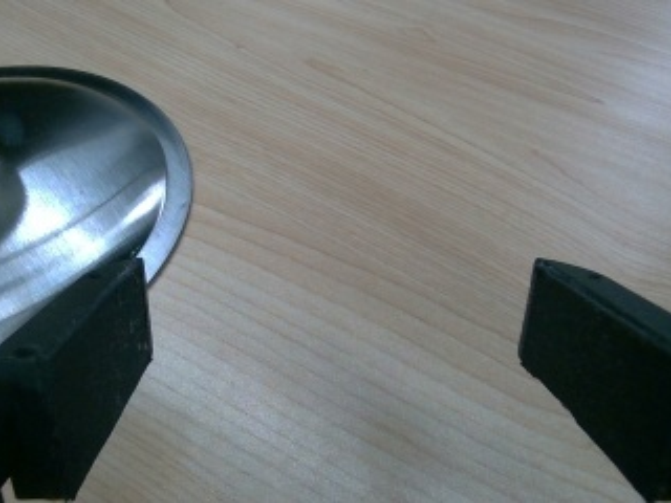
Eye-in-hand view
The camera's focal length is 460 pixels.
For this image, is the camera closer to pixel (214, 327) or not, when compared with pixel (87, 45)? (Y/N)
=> Y
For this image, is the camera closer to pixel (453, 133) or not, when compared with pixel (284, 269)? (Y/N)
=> N
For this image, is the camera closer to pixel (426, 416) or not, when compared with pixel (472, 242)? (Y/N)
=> Y
